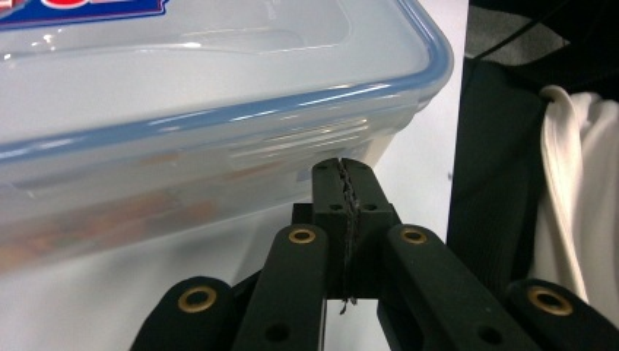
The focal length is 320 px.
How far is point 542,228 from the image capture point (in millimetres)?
200

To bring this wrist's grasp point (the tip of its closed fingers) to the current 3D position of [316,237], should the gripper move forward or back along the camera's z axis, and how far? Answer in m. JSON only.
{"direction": "back", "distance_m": 0.041}

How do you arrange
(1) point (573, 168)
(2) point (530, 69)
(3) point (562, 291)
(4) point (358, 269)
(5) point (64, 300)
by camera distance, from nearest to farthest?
(3) point (562, 291), (4) point (358, 269), (5) point (64, 300), (1) point (573, 168), (2) point (530, 69)

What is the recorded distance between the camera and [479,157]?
22.7cm

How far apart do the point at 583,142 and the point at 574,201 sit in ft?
0.165

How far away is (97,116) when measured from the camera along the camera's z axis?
0.487 feet

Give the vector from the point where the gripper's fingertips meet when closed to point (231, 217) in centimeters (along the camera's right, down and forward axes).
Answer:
(-3.9, 0.8, 0.7)

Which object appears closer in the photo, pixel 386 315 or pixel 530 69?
pixel 386 315

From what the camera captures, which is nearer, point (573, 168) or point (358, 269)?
point (358, 269)

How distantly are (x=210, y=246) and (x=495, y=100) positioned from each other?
0.819 feet

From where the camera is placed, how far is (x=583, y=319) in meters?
0.053

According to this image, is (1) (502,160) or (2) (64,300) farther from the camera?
(1) (502,160)

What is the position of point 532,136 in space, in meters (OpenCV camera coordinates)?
(0.165, -0.029, 0.234)

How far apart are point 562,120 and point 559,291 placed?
8.87 inches

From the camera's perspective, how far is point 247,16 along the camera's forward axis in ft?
0.630

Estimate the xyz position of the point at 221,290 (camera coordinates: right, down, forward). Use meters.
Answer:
(-0.017, 0.022, 0.061)

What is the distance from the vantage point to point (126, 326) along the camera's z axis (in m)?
0.108

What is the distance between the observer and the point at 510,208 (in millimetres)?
207

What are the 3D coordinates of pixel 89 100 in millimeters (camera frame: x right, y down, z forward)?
(-106, -37, 152)

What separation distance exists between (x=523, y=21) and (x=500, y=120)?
52.75 inches

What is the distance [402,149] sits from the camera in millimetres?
158

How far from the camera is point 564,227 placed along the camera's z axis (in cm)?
19.2

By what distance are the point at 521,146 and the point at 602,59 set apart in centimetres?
14.2

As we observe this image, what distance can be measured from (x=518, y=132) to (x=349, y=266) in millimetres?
222

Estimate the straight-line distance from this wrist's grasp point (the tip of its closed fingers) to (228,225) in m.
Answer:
0.042

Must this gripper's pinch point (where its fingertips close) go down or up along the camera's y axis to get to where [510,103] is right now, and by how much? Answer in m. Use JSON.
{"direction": "up", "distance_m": 0.066}

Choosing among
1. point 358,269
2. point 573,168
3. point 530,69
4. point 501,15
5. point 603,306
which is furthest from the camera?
point 501,15
